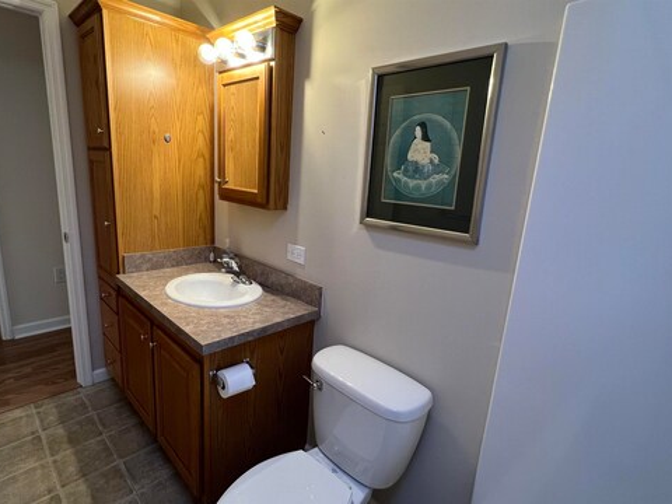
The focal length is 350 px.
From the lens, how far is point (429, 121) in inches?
44.9

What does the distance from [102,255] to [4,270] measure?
1.29 meters

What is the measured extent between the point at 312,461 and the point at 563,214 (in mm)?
1083

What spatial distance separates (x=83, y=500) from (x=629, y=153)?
2207 mm

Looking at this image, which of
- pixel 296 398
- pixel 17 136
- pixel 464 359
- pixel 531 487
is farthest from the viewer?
pixel 17 136

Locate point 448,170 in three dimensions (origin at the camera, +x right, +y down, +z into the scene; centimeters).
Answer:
(35, -25, 111)

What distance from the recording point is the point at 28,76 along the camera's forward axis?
2499 mm

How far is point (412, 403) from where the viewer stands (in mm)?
1123

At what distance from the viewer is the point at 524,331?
815 millimetres

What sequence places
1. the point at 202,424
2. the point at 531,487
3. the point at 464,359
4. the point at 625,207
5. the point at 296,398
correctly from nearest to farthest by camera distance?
1. the point at 625,207
2. the point at 531,487
3. the point at 464,359
4. the point at 202,424
5. the point at 296,398

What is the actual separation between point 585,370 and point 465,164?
0.62 metres

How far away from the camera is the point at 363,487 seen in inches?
47.7

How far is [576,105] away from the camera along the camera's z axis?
71cm

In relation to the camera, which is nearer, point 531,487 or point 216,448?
point 531,487

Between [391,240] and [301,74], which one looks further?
[301,74]

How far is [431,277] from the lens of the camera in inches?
46.7

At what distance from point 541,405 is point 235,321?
105 cm

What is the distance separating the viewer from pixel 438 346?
1193mm

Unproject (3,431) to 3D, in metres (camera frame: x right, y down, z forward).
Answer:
(-1.75, 0.95, 1.83)

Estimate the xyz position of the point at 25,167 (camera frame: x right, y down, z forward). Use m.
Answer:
(-2.33, -0.64, 2.62)

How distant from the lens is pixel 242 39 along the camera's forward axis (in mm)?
1510

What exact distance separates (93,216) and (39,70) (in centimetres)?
138

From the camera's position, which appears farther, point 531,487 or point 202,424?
point 202,424
